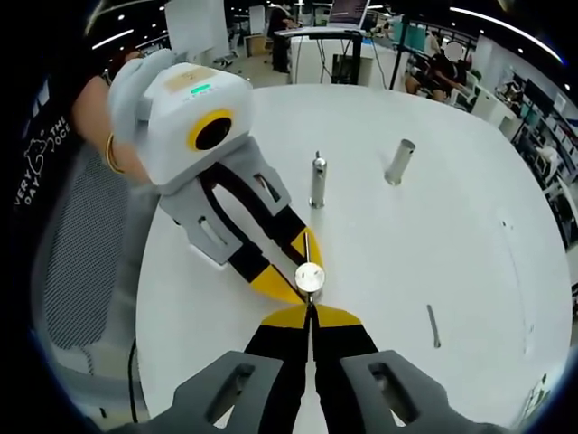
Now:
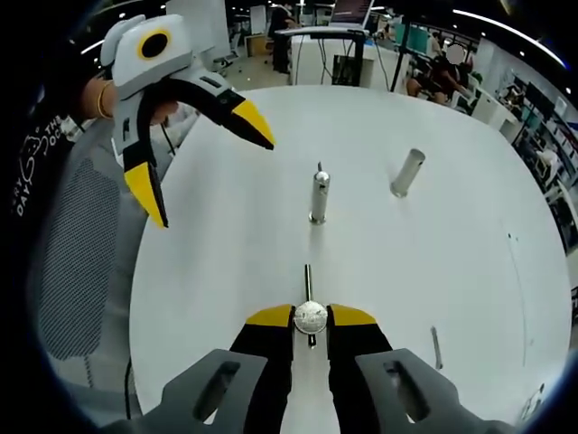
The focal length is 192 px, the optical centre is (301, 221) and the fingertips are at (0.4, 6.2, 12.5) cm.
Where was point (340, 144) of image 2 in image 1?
[337, 136]
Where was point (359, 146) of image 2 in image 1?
[355, 139]
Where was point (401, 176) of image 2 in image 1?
[394, 165]
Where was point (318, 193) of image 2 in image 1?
[316, 177]
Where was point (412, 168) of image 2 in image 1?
[404, 157]
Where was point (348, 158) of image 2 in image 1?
[344, 149]
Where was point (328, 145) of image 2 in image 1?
[326, 138]
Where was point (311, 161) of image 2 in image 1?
[310, 152]
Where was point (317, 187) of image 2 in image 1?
[315, 172]
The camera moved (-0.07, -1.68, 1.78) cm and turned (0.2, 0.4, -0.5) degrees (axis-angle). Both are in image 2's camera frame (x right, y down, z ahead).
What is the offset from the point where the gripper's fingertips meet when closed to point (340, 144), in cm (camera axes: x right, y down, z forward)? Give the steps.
In image 1: (337, 136)
Lens distortion: small
Without the rotation = (337, 136) rotated by (-0.2, -0.4, 0.5) degrees = (336, 137)
Disparity in y = 137 - 144 = -7 px, too small to triangulate
Estimated depth ≈ 27.5 cm
Right of the camera ≈ 6.0 cm
Down from the camera ≈ -11.8 cm
From the fingertips = (right, down, depth) - fingertips = (6.0, -11.8, 27.5) - (0.4, 6.2, 12.5) = (5.6, -18.0, 15.0) cm
Would the fingertips close on that exact spot? no
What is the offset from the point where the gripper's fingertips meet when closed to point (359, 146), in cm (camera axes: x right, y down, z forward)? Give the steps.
In image 1: (355, 139)
Lens distortion: small
Without the rotation = (355, 139) rotated by (-0.2, -0.4, 0.5) degrees = (354, 140)
Disparity in y = 140 - 146 = -6 px, too small to triangulate
Estimated depth ≈ 27.3 cm
Right of the camera ≈ 9.1 cm
Down from the camera ≈ -11.5 cm
From the fingertips = (right, down, depth) - fingertips = (9.1, -11.5, 27.3) - (0.4, 6.2, 12.5) = (8.7, -17.7, 14.8) cm
Would the fingertips close on that exact spot? no
